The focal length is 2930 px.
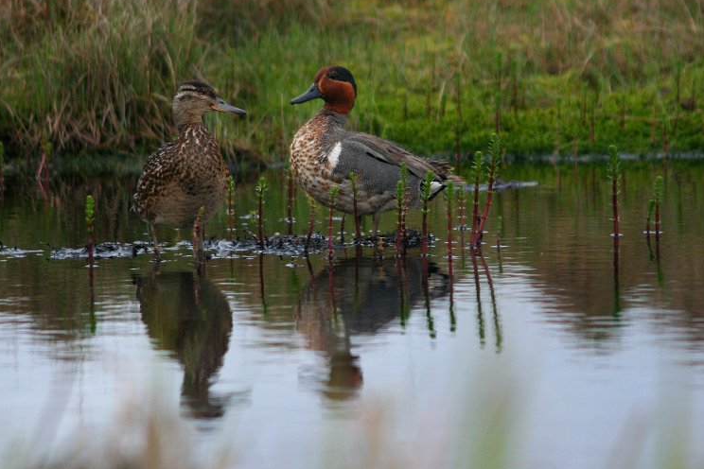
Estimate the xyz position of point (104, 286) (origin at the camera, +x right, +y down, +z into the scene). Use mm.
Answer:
(-1482, 309, 17544)

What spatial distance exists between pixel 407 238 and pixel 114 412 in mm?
9544

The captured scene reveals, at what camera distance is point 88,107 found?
103ft

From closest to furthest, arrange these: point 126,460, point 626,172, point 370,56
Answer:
point 126,460 → point 626,172 → point 370,56

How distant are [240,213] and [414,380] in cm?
1205

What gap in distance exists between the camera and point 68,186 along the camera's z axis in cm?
2877

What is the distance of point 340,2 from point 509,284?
73.1ft

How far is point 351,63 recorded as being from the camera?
114 feet

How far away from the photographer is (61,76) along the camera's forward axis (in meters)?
30.7

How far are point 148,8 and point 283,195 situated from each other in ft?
18.5

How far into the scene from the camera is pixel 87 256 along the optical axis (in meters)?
19.8

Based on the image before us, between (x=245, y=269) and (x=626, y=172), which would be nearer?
(x=245, y=269)

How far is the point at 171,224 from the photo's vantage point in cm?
1959

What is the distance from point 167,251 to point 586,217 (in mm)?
3489

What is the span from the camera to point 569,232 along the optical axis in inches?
821

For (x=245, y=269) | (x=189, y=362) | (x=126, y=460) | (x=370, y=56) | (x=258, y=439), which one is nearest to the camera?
(x=126, y=460)

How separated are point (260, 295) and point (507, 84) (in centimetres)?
1678

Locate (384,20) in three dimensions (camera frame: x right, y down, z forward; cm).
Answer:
(42, -276, 3774)

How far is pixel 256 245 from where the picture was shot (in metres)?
20.5

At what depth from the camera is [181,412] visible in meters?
11.5

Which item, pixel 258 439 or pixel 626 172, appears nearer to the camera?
pixel 258 439

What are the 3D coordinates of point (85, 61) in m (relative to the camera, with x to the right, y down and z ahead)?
(-2.78, -1.80, 30.58)

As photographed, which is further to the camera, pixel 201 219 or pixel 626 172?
pixel 626 172
